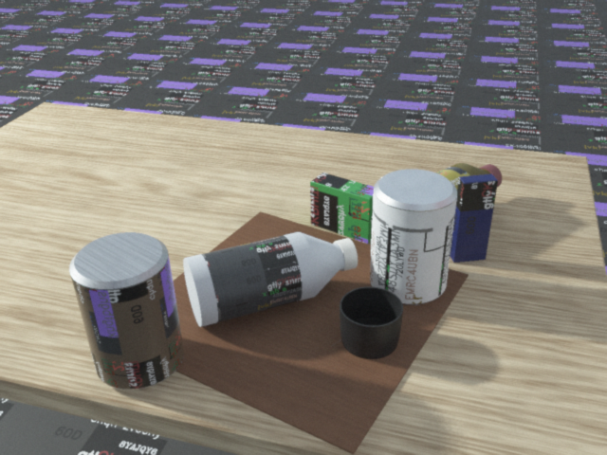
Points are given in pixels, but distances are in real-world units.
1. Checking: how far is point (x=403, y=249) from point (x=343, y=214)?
approx. 14.1 cm
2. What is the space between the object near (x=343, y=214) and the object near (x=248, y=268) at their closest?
approx. 6.0 cm
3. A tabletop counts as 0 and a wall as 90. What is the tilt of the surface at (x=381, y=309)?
approx. 87°
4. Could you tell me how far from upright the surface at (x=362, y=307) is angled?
approx. 3°
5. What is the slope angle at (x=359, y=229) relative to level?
approx. 90°
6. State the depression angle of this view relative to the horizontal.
approx. 32°
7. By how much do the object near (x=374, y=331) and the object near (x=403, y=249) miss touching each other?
approx. 2.7 cm
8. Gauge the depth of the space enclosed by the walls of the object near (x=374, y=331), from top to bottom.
approx. 3.3 cm
